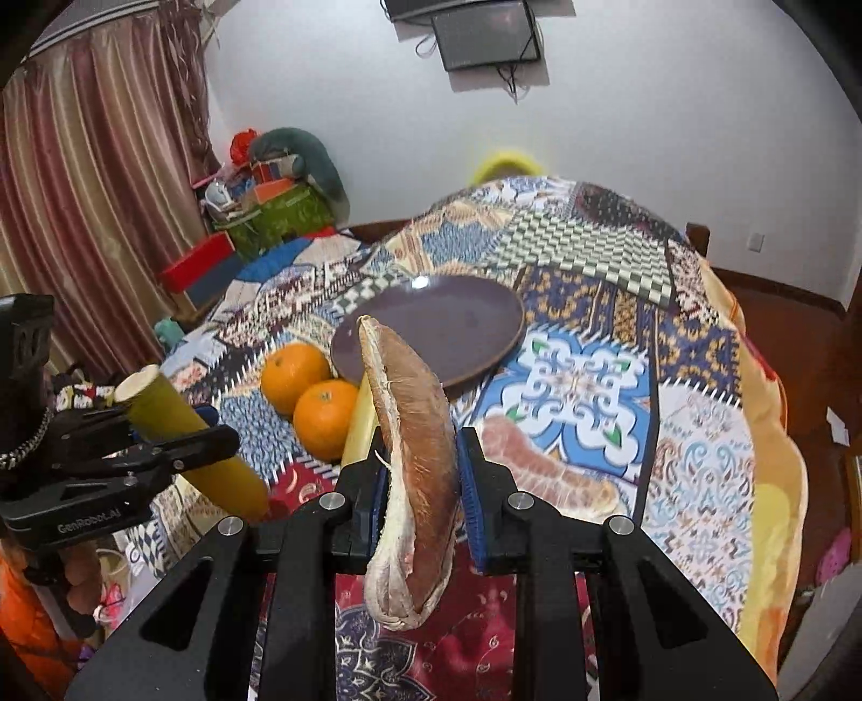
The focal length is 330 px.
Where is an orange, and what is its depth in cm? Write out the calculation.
Position in the image: (324, 410)
Endpoints: (312, 456), (331, 379)
Size in pixels = √((331 − 312)² + (456 − 379)²) = 79 px
Actual size ≈ 6.2 cm
Depth = focal length × actual size ÷ size in pixels = 330 × 6.2 ÷ 79 = 25.9 cm
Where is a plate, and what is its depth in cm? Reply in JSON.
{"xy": [462, 324], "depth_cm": 32.9}
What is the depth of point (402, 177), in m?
1.473
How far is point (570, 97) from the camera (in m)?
0.919
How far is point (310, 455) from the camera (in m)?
0.247
